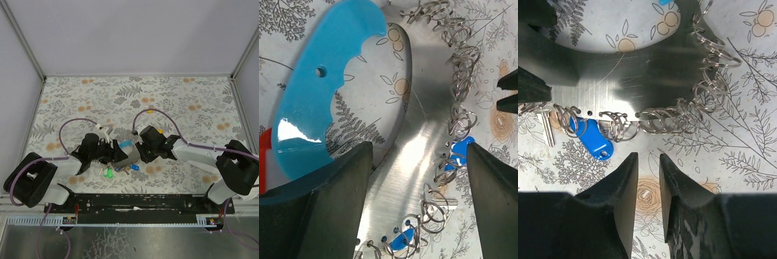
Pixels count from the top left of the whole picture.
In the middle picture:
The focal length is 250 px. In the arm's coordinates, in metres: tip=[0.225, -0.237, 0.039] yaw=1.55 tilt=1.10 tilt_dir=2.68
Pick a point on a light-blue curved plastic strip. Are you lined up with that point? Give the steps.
Light-blue curved plastic strip: pixel (315, 100)
Where the gripper would land if it went straight down: (393, 144)
Gap right in the picture ≈ -0.054 m
Gap up in the picture ≈ 0.026 m
Picture right, in the arm's axes = (cos(yaw), sin(yaw)) = (cos(1.55), sin(1.55)) = (0.021, 1.000)
Picture up, in the arm's axes = (-sin(yaw), cos(yaw)) = (-1.000, 0.021)
Move = gap right * picture right + gap up * picture up = -0.054 * (0.021, 1.000) + 0.026 * (-1.000, 0.021) = (-0.027, -0.053) m
New position = tip + move = (0.225, -0.237) + (-0.027, -0.053) = (0.198, -0.290) m
Length of the move = sqrt((-0.027)^2 + (-0.053)^2) = 0.059 m
Lined up (within 0.02 m)? 0.059 >= 0.02, so no
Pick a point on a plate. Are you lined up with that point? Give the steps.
Plate: pixel (423, 88)
Where the gripper would land if it went straight down: (393, 144)
Gap right in the picture ≈ 0.025 m
Gap up in the picture ≈ 0.042 m
Picture right, in the arm's axes = (cos(yaw), sin(yaw)) = (cos(1.55), sin(1.55)) = (0.021, 1.000)
Picture up, in the arm's axes = (-sin(yaw), cos(yaw)) = (-1.000, 0.021)
Move = gap right * picture right + gap up * picture up = 0.025 * (0.021, 1.000) + 0.042 * (-1.000, 0.021) = (-0.041, 0.026) m
New position = tip + move = (0.225, -0.237) + (-0.041, 0.026) = (0.184, -0.211) m
Length of the move = sqrt((-0.041)^2 + 0.026^2) = 0.049 m
Lined up (within 0.02 m)? 0.049 >= 0.02, so no
